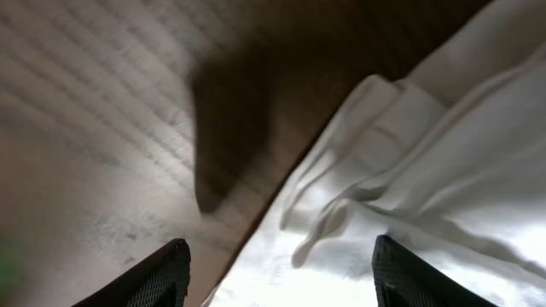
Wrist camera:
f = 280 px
how far to the white cloth at 395,128 from the fingertips ~57 millimetres
